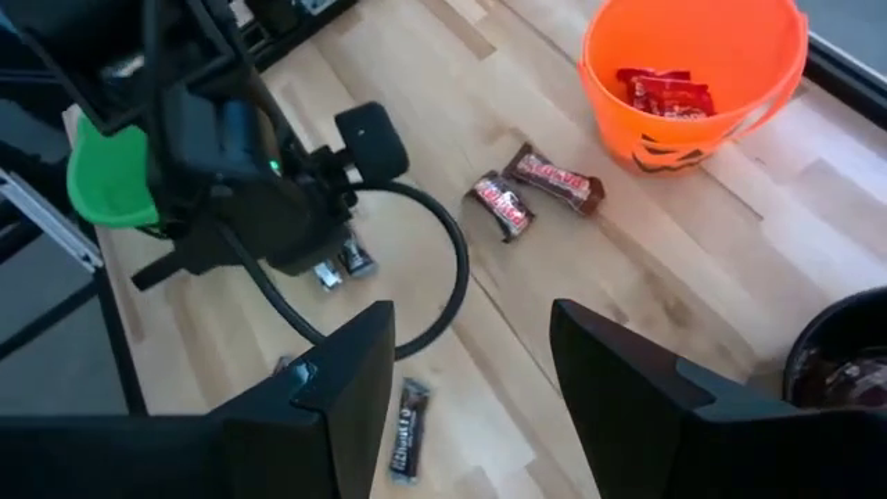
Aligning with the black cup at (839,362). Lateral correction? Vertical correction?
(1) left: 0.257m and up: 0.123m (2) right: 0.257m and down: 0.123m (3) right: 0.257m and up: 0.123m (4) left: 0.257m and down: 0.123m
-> 2
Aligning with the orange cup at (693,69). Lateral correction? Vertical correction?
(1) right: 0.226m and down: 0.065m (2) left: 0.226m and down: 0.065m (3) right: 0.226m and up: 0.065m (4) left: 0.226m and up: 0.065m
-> 3
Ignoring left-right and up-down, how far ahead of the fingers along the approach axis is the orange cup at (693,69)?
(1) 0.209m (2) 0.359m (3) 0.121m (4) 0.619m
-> 2
